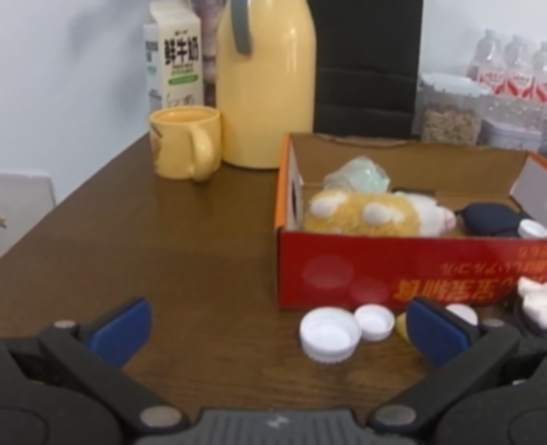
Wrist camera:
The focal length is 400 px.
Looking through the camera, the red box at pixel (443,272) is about 0.270 m away.
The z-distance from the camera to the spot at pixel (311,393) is 0.230 m.
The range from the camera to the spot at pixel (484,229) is 0.358 m.
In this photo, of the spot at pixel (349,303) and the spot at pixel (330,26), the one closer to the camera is the spot at pixel (349,303).
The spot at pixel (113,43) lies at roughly 0.728 m from the camera.
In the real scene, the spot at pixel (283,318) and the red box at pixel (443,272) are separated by 0.122 m, point to point.
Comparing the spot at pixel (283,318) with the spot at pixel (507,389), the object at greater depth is the spot at pixel (283,318).
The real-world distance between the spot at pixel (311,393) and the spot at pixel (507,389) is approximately 0.185 m.
